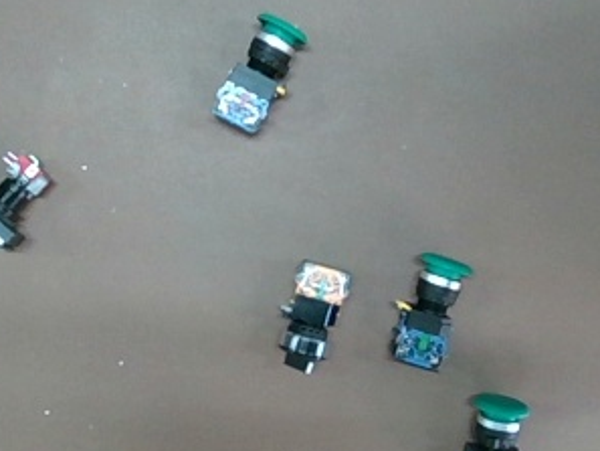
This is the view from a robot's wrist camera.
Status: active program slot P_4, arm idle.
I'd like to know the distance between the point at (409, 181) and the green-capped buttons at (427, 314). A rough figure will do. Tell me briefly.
That's roughly 4 in.
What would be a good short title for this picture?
Scattered switch parts on a brownish surface
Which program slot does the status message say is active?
The active program slot is P_4.
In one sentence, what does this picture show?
It shows a handful of small electrical-looking switch components, some with green caps, spread out on a plain brownish-grey surface.
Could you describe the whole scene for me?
Several small switch-like parts lie scattered on a plain brownish-grey surface. Three have green mushroom-shaped caps, one near the top and two toward the lower right, while a piece with an orange-and-white face sits near the lower middle. Another part with some red on it is cut off at the left edge.
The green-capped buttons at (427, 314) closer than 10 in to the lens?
No
